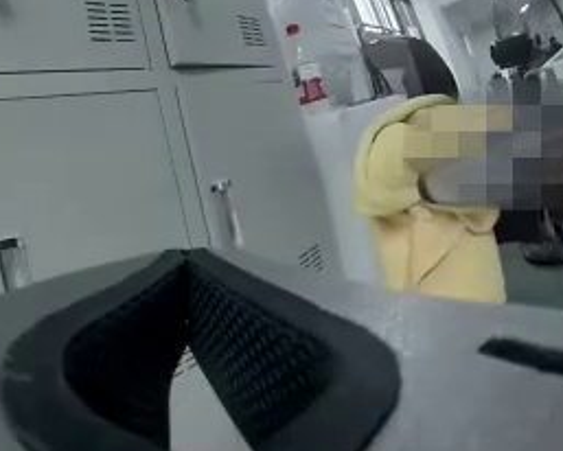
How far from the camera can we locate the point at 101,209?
354 millimetres

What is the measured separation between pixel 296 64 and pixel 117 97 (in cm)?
48.7

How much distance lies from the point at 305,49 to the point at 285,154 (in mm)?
307

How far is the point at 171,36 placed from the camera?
1.327 ft

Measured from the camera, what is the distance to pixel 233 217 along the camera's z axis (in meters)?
0.502

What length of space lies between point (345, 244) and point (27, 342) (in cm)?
71.4

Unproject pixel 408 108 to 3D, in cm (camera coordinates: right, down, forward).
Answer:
(8.9, -7.3, 22.1)

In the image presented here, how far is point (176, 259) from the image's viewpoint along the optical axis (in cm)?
11.4

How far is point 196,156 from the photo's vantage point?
454 millimetres

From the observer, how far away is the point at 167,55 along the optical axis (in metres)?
0.412

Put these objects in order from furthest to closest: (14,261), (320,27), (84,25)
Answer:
(320,27) > (84,25) > (14,261)

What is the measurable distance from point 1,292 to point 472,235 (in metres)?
0.405

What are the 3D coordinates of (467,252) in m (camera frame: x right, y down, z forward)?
(0.126, 0.025, 0.237)

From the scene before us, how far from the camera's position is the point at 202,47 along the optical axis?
17.72 inches

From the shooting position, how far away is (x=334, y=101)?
33.39 inches

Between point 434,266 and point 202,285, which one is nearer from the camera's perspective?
point 202,285

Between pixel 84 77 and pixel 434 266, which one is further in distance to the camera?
pixel 84 77

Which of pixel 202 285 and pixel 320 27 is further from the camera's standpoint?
pixel 320 27

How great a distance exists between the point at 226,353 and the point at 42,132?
12.99 inches

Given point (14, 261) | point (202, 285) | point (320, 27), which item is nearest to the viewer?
point (202, 285)

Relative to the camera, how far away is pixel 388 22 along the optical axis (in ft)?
10.938

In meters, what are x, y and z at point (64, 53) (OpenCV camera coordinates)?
(-0.252, -0.189, 0.295)

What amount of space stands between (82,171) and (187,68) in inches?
8.89
